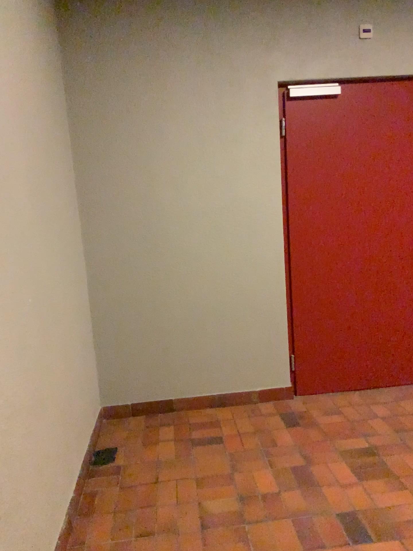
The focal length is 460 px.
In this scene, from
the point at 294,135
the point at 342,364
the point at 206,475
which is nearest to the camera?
the point at 206,475

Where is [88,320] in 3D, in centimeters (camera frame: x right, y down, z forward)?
(-78, 34, 303)

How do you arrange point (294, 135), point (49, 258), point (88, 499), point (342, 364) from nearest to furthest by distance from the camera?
1. point (49, 258)
2. point (88, 499)
3. point (294, 135)
4. point (342, 364)

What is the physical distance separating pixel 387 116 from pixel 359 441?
2115 mm

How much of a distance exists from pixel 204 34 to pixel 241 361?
2184 millimetres

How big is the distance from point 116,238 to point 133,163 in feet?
1.66

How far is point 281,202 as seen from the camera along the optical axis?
3113mm

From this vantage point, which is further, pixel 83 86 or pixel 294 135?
pixel 294 135

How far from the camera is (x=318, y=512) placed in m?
2.08

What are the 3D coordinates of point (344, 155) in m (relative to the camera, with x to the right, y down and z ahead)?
(0.95, -0.78, 3.12)

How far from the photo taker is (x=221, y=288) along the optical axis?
3.14 m

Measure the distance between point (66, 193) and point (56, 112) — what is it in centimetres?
45

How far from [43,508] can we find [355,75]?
3016 mm

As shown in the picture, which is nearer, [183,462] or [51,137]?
[51,137]

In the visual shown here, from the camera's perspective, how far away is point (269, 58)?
296 centimetres

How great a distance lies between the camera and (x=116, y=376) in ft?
10.4

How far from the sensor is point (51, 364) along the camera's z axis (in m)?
2.02

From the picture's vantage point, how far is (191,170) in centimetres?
301

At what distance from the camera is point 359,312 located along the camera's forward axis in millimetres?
3295

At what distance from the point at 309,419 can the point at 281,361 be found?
1.50 feet

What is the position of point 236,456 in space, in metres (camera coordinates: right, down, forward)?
(0.18, 1.06, 2.58)

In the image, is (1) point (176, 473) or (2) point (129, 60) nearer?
(1) point (176, 473)

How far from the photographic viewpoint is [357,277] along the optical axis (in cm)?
326
